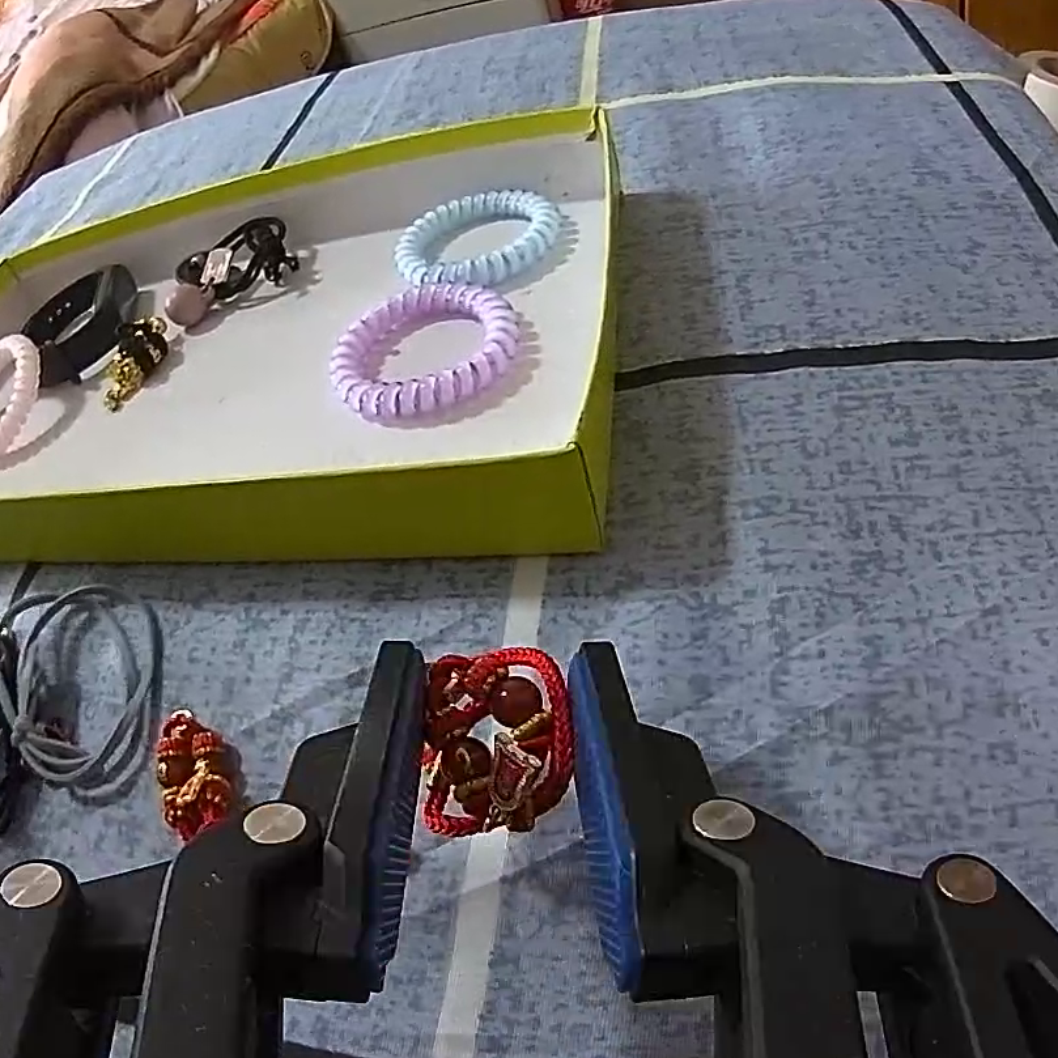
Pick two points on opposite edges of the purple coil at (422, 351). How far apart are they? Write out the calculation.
Physical size ~ 5.3 cm
Opposite edges: (331, 374), (520, 327)
Apparent size = sqrt((520 - 331)**2 + (374 - 327)**2) = 195 px
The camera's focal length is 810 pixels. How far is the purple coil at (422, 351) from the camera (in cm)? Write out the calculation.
Distance = focal length * physical size / apparent size = 810 * 5.3 / 195 = 22.0 cm
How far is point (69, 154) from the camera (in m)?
0.760
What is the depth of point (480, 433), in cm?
20.0
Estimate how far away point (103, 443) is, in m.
0.244
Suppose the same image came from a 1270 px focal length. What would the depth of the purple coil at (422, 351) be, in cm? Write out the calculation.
Distance = focal length * physical size / apparent size = 1270 * 5.3 / 195 = 34.5 cm
